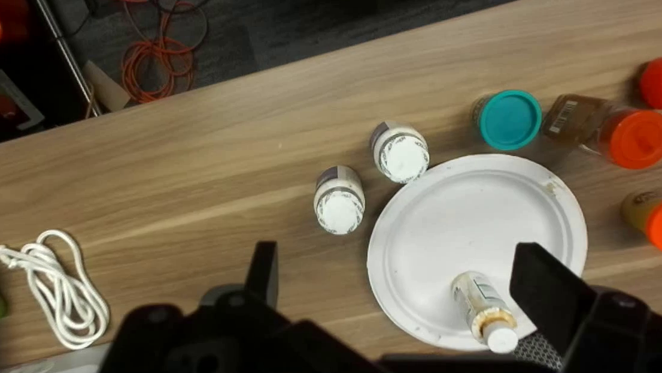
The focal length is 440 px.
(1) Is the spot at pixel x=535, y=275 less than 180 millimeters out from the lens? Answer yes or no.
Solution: Yes.
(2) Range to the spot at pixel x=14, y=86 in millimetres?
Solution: 1320 millimeters.
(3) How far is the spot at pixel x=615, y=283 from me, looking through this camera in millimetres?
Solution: 478 millimeters.
